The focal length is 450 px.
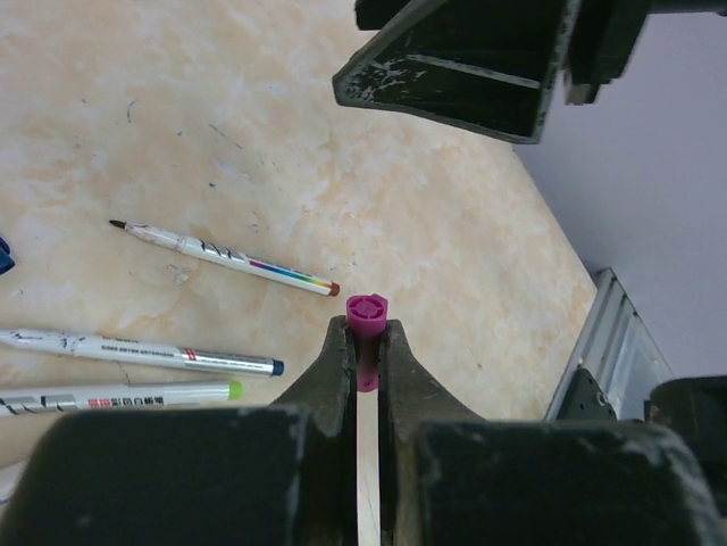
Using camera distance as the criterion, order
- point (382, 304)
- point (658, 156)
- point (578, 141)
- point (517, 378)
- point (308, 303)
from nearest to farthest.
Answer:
point (382, 304)
point (308, 303)
point (517, 378)
point (658, 156)
point (578, 141)

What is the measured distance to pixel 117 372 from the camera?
0.202 meters

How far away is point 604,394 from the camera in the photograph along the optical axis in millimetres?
487

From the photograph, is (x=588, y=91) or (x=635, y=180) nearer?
(x=588, y=91)

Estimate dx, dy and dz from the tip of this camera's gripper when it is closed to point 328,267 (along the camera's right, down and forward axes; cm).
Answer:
(-2.8, -2.3, 15.3)

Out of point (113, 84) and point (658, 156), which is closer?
point (113, 84)

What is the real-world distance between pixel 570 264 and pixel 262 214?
416 millimetres

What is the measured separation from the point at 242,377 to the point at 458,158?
326mm

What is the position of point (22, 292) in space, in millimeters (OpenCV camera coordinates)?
(-150, 8, 190)

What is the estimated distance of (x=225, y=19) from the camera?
31.9 cm

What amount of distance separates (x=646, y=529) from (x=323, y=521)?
0.119 ft

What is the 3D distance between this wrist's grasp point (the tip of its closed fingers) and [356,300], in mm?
21

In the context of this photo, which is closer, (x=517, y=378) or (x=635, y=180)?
(x=517, y=378)

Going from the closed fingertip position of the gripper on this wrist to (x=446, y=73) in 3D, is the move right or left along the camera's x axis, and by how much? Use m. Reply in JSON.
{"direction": "right", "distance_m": 0.027}

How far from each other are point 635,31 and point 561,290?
16.29 inches

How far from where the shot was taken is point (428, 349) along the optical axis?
338mm

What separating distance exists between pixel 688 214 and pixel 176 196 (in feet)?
1.881

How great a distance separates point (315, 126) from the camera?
34.1 centimetres

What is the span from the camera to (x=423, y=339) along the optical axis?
0.338m

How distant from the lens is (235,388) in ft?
0.742

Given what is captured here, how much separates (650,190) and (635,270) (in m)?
0.113

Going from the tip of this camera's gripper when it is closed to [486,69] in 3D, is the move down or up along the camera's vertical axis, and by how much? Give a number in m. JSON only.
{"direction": "up", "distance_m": 0.088}

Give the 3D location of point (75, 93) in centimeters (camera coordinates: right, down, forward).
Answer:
(-15.6, -9.5, 23.3)

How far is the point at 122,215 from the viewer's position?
22.7cm

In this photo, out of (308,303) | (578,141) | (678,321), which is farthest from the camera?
(678,321)

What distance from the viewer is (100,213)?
8.69 inches

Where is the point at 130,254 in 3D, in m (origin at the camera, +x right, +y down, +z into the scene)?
(-0.121, -0.010, 0.223)
